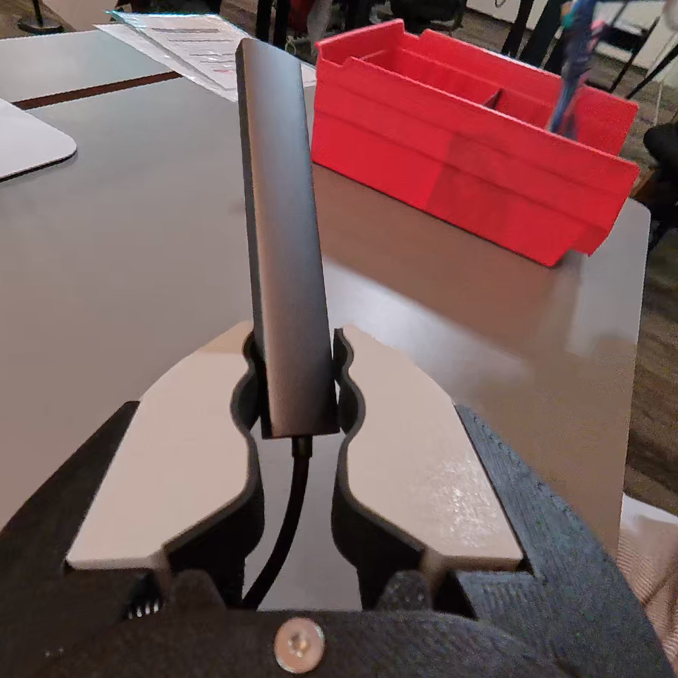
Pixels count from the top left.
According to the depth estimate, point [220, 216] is 0.350 meters from the camera.
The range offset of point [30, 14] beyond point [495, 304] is 2.243 meters.
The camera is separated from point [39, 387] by 0.207 meters.
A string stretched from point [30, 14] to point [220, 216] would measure 3.510 meters.
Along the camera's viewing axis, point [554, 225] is 0.385 meters out.
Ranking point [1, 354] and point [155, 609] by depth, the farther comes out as point [1, 354].
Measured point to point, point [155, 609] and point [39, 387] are 0.196 meters apart.
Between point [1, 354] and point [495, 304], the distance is 0.344 meters.
